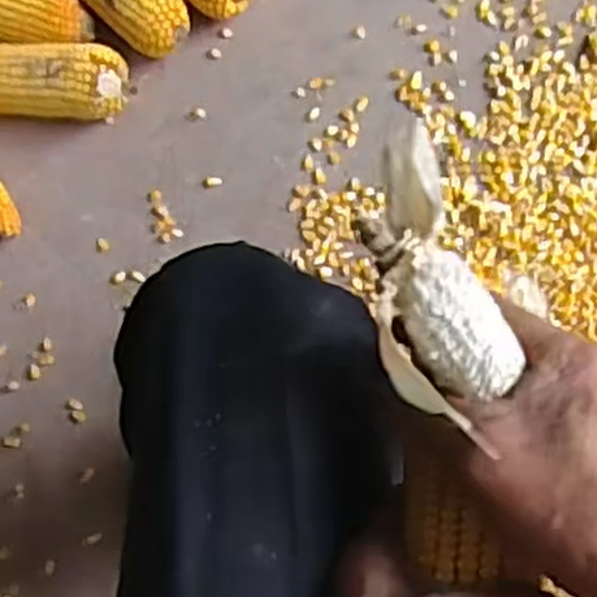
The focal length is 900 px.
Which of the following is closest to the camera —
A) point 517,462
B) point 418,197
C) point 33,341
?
point 517,462

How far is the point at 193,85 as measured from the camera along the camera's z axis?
0.882m

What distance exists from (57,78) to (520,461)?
673 mm

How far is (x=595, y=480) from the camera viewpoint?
10.81 inches

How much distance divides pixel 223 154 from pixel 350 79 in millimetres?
136

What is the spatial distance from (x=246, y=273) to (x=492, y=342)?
4.18 inches

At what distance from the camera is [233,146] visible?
34.34 inches

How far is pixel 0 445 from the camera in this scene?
2.726 ft

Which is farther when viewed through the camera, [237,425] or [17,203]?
[17,203]

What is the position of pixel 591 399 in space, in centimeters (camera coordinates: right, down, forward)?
(9.6, 3.4, 29.1)

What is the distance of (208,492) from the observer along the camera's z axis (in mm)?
333

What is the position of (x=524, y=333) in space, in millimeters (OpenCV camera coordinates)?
(79, 13, 314)

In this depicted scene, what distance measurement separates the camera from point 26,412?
0.840 m

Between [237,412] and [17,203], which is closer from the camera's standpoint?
[237,412]

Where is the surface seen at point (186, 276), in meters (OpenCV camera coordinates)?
(-0.044, -0.007, 0.359)

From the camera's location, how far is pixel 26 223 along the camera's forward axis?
2.884 ft

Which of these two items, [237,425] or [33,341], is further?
[33,341]

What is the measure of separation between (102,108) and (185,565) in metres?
0.596

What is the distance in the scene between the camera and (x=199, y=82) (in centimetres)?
88.3

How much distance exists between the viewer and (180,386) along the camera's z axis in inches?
13.59

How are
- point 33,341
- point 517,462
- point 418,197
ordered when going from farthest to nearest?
point 33,341, point 418,197, point 517,462

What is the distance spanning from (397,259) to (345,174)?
1.840 ft

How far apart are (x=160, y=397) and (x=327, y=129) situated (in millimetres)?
552
